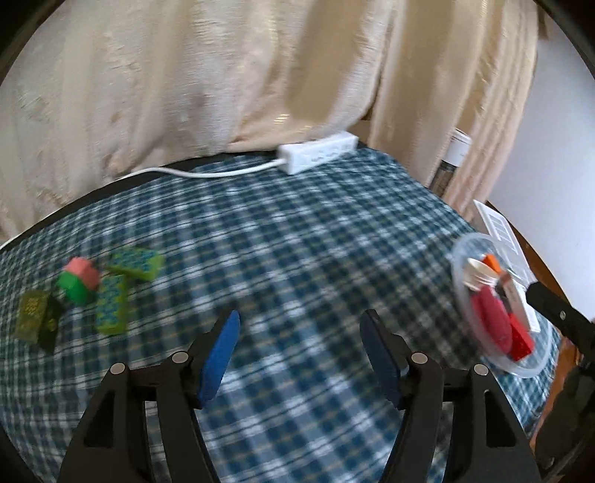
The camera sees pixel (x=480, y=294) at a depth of 196mm.
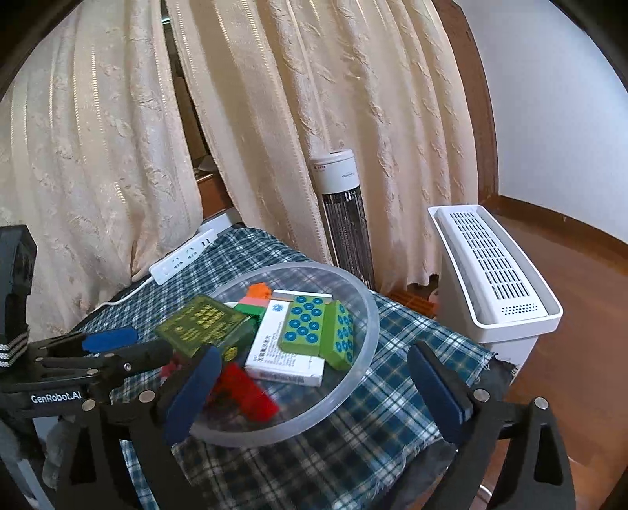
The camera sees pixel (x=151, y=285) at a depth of 481mm.
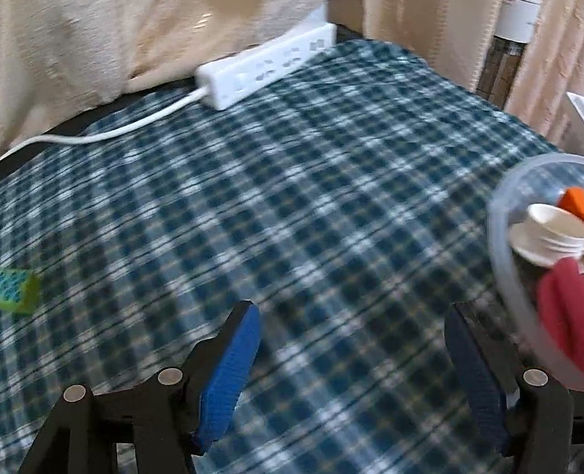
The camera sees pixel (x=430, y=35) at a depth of 444mm.
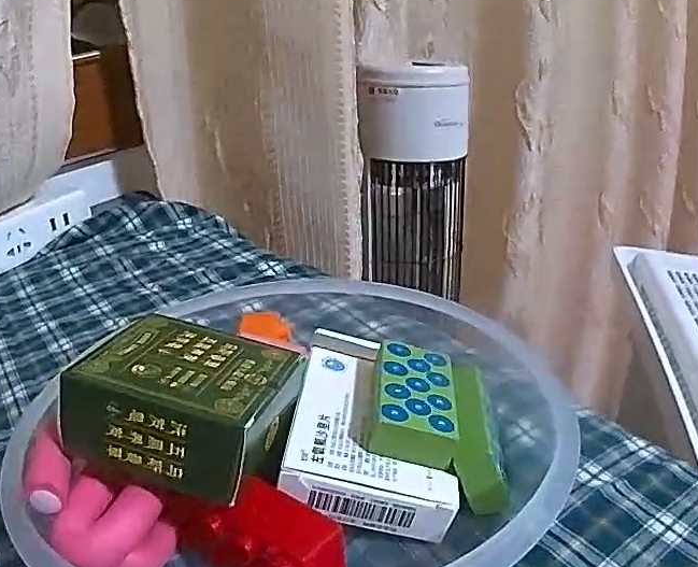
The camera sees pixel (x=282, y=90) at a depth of 611mm.
